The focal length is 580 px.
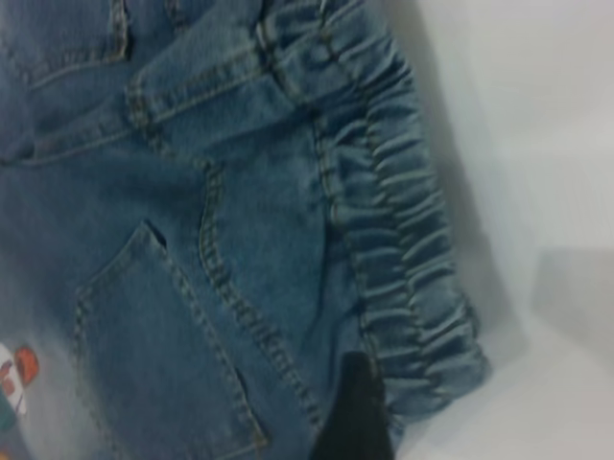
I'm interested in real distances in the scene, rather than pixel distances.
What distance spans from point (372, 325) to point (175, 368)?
0.411 ft

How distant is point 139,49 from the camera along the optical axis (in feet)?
0.941

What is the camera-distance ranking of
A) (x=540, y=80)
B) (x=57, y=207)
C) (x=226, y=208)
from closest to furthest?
(x=540, y=80)
(x=226, y=208)
(x=57, y=207)

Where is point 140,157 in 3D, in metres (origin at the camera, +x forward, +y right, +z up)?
(0.291, -0.080, 0.039)

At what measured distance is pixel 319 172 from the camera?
230 mm

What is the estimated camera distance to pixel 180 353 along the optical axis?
295mm

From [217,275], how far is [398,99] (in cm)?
11.3

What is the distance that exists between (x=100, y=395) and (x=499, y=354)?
0.235m

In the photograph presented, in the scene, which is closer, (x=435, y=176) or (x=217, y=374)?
(x=435, y=176)

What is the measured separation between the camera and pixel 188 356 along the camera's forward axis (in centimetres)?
29.2

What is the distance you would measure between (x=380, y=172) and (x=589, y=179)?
0.070m

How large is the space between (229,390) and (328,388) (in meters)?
0.058

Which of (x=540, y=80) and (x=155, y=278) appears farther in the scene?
(x=155, y=278)

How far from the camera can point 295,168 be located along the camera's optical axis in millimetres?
239

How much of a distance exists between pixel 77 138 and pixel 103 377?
0.138m

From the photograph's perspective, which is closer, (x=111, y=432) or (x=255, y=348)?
(x=255, y=348)

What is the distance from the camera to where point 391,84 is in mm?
212

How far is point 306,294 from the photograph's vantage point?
24.0cm

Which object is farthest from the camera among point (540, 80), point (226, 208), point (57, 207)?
point (57, 207)

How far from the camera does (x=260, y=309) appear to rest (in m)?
0.253

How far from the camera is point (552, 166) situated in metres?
0.205

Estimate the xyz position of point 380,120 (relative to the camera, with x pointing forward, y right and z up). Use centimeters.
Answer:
(21.6, 2.9, 4.3)

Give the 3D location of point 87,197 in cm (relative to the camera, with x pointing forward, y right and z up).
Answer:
(32.7, -11.9, 2.1)
